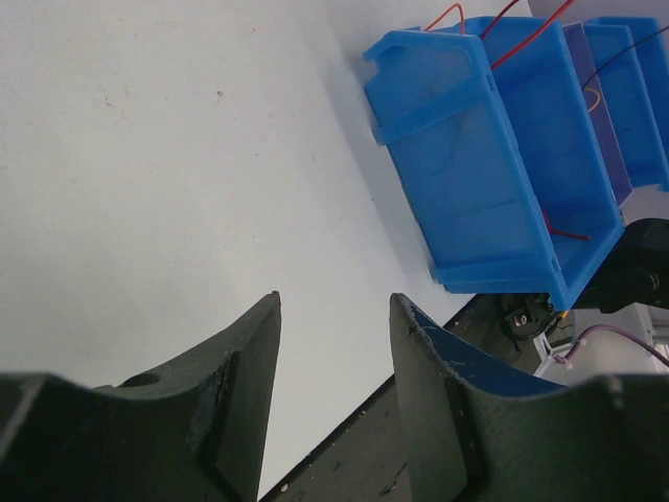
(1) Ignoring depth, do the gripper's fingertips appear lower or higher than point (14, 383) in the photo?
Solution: higher
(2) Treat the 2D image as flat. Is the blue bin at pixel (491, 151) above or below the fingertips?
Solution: above
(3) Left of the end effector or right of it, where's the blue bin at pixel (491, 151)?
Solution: right
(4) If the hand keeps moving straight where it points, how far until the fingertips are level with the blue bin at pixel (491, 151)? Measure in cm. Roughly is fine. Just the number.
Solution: 16
